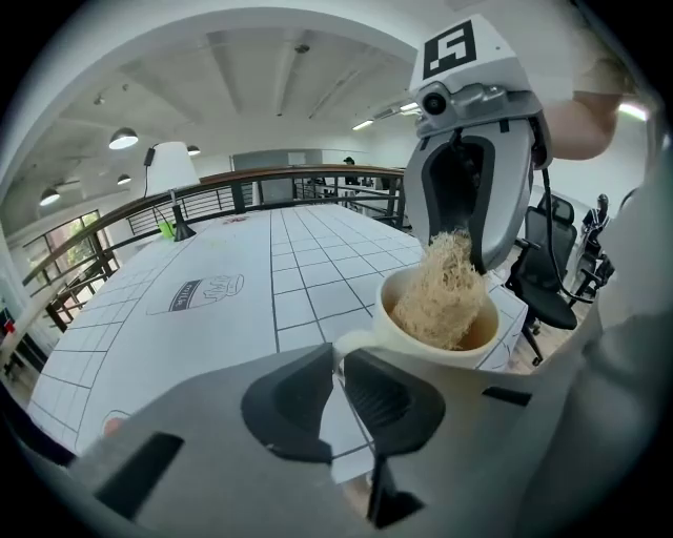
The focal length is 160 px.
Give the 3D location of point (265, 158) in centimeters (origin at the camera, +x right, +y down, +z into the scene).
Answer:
(-235.7, -363.9, 439.9)

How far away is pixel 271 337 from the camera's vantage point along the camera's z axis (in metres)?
0.17

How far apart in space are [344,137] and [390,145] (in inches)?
64.44

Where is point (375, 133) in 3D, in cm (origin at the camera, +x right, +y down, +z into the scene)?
(135.6, -463.8, 446.1)

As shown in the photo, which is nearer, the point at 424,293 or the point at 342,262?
the point at 424,293

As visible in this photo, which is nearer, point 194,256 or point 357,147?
point 194,256

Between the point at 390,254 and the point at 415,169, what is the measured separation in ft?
0.85

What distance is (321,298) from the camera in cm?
23.4

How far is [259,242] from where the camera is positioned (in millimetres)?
425

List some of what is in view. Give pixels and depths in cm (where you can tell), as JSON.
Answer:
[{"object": "scrubber", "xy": [447, 295], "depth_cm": 6.9}, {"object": "cup", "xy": [405, 327]}]

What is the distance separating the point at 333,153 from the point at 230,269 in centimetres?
608.3

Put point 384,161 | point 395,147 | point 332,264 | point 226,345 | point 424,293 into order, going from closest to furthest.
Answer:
point 424,293, point 226,345, point 332,264, point 395,147, point 384,161

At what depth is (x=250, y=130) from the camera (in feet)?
12.01

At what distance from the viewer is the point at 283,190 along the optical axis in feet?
16.58

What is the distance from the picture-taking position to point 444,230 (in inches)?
3.45

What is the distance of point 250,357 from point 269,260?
22.6 cm

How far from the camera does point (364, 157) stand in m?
5.12

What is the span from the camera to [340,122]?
4327mm
